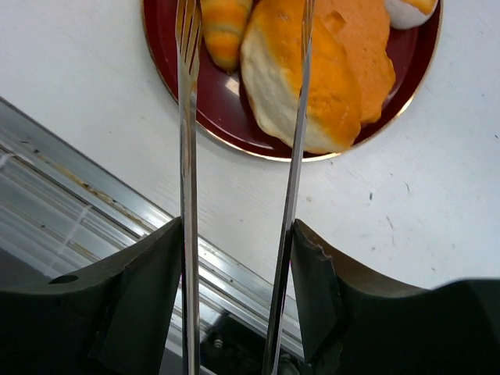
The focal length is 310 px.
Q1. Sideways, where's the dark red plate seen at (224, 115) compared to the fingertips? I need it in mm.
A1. Just about 22 millimetres left.

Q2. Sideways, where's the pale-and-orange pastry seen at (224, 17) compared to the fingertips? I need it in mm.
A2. Just about 19 millimetres left.

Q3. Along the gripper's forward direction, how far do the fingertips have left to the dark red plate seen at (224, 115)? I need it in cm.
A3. 18.7 centimetres along the approach axis.

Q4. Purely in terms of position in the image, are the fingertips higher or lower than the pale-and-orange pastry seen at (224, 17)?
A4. In the image, the fingertips appear lower than the pale-and-orange pastry seen at (224, 17).

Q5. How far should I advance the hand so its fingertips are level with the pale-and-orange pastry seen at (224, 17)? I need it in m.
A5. About 0.219 metres.

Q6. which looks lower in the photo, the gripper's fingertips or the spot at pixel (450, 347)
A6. The spot at pixel (450, 347) is lower in the photo.

